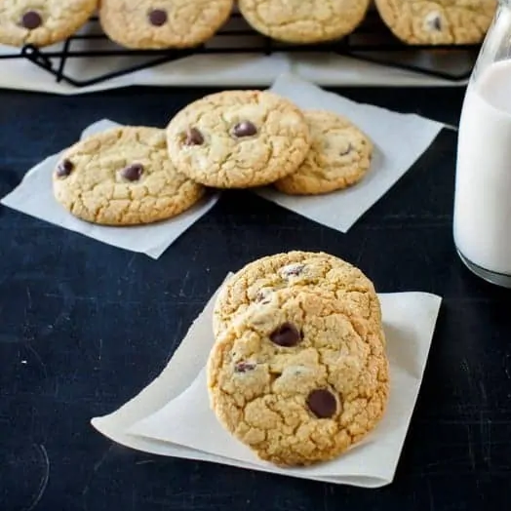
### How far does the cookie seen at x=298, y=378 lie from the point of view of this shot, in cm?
about 58.3 cm

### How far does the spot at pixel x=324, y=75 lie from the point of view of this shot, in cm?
about 79.9 cm

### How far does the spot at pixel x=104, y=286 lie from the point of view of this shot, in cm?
about 68.2 cm

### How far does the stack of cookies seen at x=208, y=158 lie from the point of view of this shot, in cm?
about 70.7 cm

